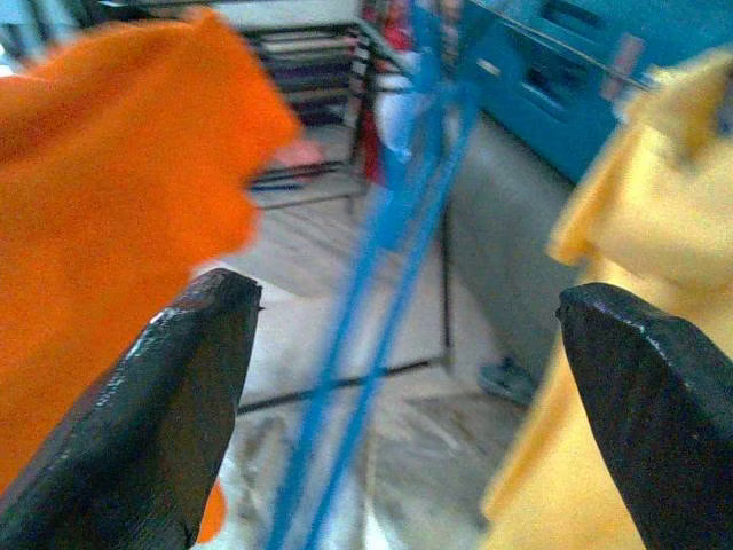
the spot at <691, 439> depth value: 0.062m.
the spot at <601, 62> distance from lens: 0.608m.
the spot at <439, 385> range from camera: 0.936m.
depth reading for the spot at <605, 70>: 0.604m.
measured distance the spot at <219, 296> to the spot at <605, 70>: 0.678m.
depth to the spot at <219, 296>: 0.080m.
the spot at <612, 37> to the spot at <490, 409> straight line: 0.650m.
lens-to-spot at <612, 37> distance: 0.591m.
